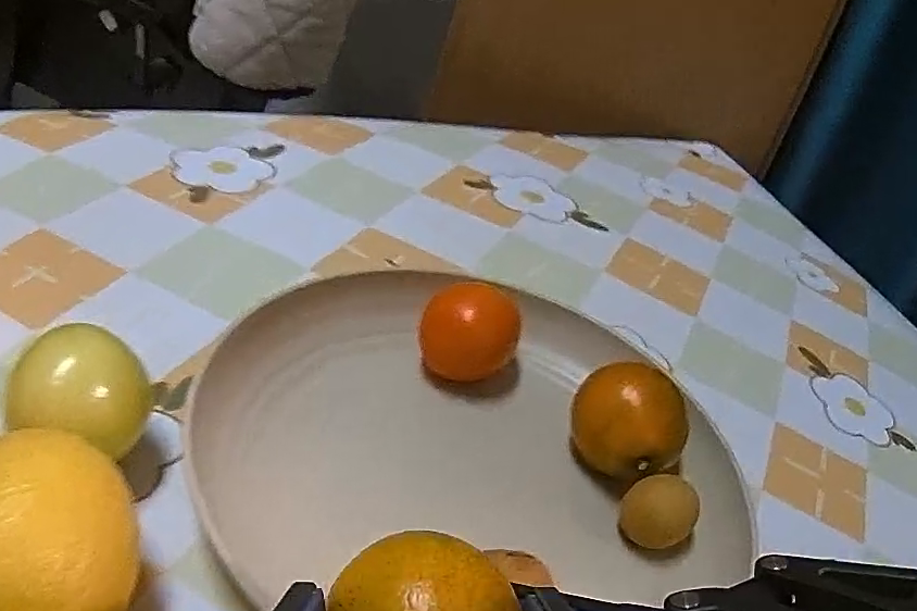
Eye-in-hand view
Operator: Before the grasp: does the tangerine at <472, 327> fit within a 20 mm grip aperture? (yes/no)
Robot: no
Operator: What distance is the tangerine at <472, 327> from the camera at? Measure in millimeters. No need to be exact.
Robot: 298 mm
